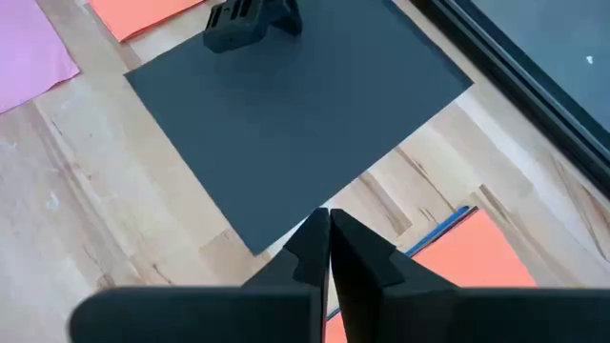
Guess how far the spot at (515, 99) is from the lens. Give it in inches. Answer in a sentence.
The camera is separated from the spot at (515, 99) by 13.6 in.

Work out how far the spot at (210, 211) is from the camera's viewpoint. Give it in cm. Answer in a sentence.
The spot at (210, 211) is at a depth of 28.7 cm.

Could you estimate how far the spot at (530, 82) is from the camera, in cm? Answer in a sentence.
The spot at (530, 82) appears at a camera distance of 33.6 cm.

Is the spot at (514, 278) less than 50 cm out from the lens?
Yep

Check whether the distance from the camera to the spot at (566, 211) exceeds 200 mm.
Yep

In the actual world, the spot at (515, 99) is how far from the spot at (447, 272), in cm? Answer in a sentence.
Taking depth into account, the spot at (515, 99) and the spot at (447, 272) are 21.1 cm apart.

